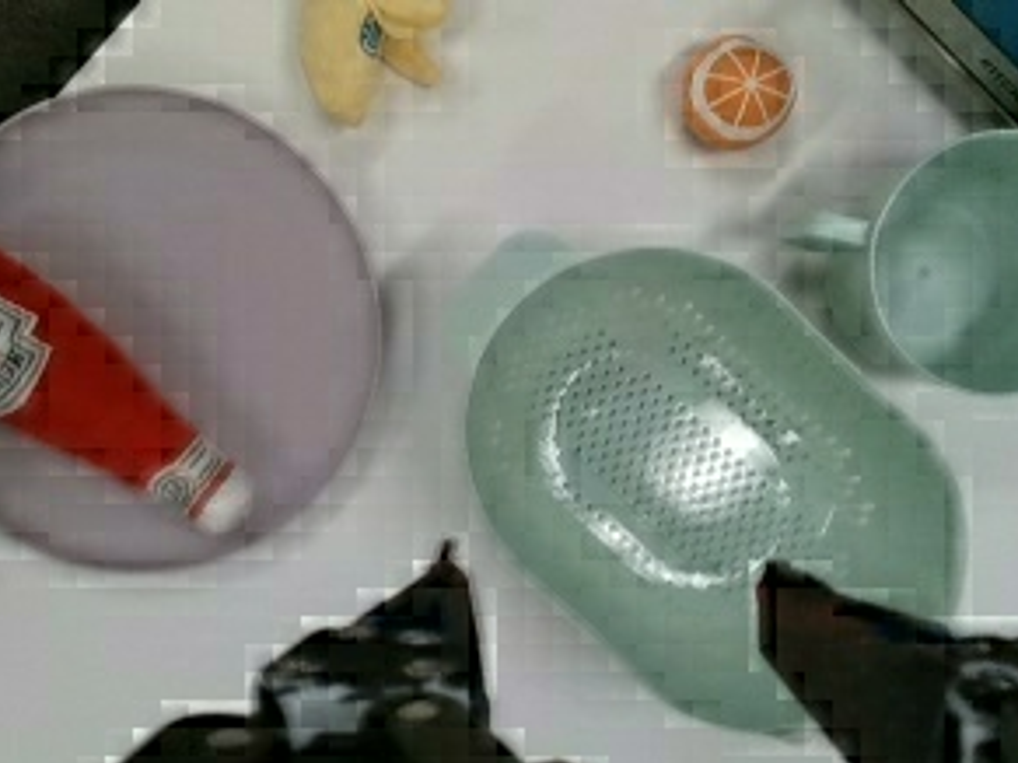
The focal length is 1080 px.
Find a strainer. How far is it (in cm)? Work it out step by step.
Pixel: (694, 453)
Edges: (578, 612), (836, 355)
Size in the image = sqrt((836 - 578)^2 + (612 - 355)^2) = 364 px
Real size: about 17.5 cm
Distance = focal length * real size / size in the image = 1080 * 17.5 / 364 = 51.9 cm
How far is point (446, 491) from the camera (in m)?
0.588
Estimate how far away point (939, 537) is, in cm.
49.8
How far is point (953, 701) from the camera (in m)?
0.124
